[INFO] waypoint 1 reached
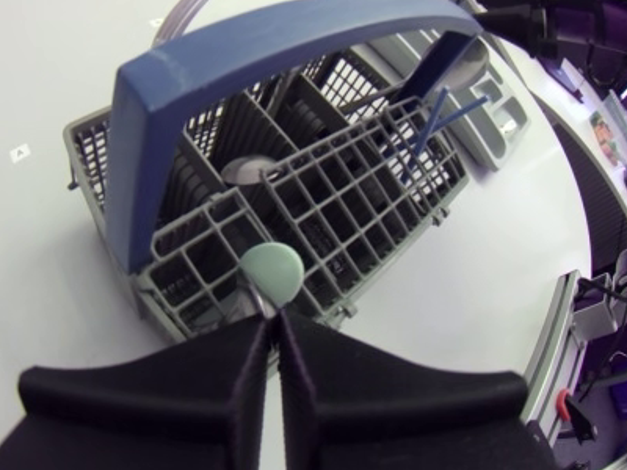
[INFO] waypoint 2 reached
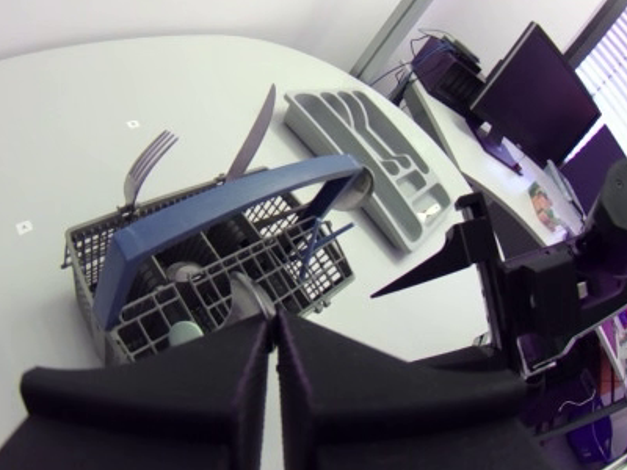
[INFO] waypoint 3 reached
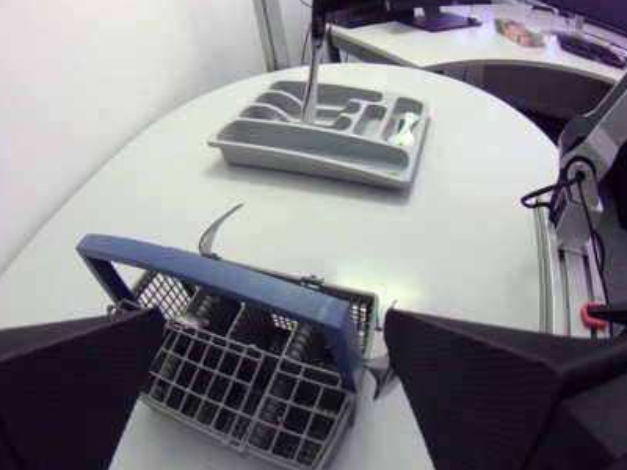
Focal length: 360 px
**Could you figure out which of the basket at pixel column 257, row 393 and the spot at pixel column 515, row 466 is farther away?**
The basket at pixel column 257, row 393

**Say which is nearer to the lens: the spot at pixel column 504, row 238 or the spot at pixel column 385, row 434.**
The spot at pixel column 385, row 434

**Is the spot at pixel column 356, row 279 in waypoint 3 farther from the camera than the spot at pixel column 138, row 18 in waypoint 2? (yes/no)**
No

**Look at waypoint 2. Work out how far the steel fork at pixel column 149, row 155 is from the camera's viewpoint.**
24.0 centimetres

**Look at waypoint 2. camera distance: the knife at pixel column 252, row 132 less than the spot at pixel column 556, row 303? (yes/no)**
No

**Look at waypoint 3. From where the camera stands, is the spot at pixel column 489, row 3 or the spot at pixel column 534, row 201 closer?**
The spot at pixel column 534, row 201

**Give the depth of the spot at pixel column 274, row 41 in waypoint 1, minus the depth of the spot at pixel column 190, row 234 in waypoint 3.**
-45.8 centimetres

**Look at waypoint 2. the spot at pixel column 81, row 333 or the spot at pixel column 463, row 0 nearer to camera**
The spot at pixel column 81, row 333

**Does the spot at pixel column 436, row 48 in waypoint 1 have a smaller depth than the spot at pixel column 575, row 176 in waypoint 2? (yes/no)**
Yes

